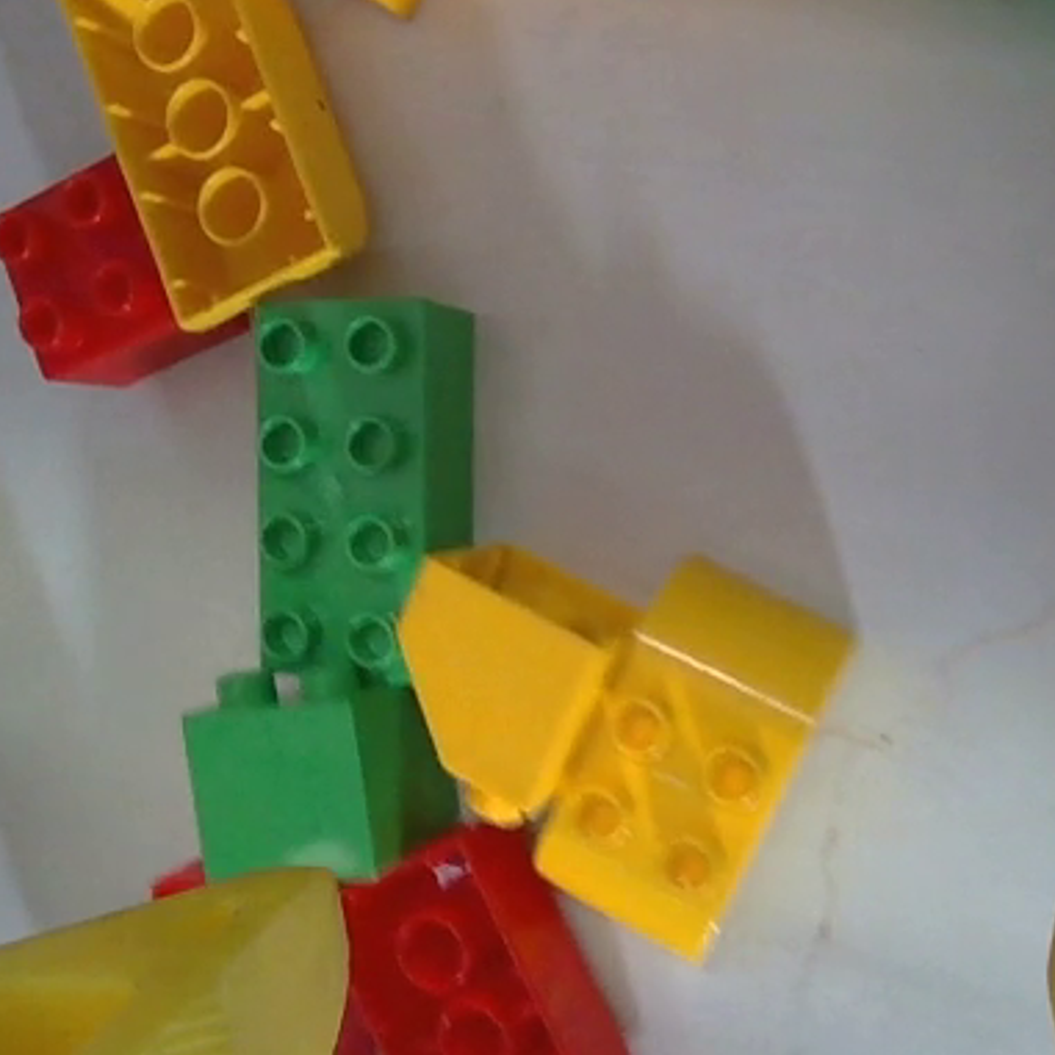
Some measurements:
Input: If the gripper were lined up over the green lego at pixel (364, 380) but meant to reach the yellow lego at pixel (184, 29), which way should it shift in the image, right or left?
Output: left
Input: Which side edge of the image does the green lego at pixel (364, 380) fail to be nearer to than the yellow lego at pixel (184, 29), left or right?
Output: left
